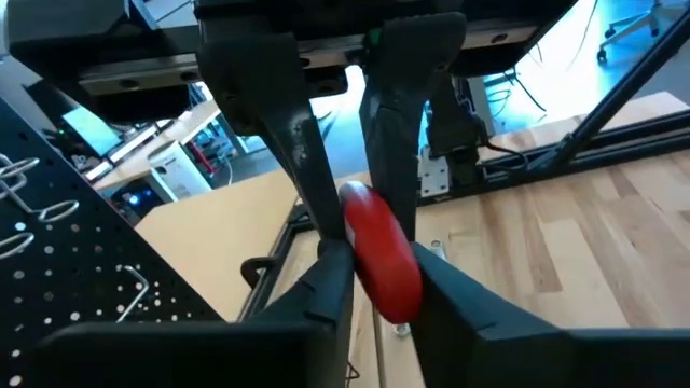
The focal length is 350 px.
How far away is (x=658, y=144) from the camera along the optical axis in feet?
1.652

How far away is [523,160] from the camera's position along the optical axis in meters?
0.596

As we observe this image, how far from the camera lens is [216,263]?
806 mm

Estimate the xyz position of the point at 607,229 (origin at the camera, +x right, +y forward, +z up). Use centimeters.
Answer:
(33.6, 44.8, -4.1)

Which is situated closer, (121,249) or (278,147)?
(278,147)

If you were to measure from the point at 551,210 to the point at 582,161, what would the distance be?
10.7cm

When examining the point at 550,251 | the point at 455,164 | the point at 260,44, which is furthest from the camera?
the point at 455,164

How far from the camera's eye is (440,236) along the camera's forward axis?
0.565 metres

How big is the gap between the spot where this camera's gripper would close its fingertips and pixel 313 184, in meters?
0.032

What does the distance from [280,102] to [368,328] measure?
0.429 metres

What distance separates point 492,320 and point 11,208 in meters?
0.326

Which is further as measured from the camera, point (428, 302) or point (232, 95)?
point (232, 95)

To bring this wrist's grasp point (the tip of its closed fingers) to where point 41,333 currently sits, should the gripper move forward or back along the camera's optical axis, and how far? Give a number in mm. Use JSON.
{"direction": "forward", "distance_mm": 138}

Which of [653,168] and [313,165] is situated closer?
[313,165]

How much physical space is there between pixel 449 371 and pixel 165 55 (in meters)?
0.123

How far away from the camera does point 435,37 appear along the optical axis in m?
0.117

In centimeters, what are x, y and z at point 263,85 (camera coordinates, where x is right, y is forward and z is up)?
(-2.7, 11.3, 3.6)

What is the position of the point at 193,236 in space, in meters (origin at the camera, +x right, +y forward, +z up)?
(-0.435, 0.978, -0.110)

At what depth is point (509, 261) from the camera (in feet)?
1.550

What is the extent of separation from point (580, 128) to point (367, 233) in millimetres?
594

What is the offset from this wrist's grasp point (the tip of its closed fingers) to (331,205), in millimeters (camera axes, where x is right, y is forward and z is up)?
(-16, 3, 17)

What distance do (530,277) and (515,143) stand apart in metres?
0.317

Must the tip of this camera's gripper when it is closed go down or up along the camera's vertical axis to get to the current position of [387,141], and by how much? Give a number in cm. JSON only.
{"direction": "up", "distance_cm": 3.7}

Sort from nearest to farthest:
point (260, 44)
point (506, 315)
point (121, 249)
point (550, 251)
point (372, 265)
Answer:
point (506, 315)
point (372, 265)
point (260, 44)
point (121, 249)
point (550, 251)

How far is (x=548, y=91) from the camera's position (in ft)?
8.358

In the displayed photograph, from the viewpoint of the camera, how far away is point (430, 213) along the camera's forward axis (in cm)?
62.0

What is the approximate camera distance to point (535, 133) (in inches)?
26.22
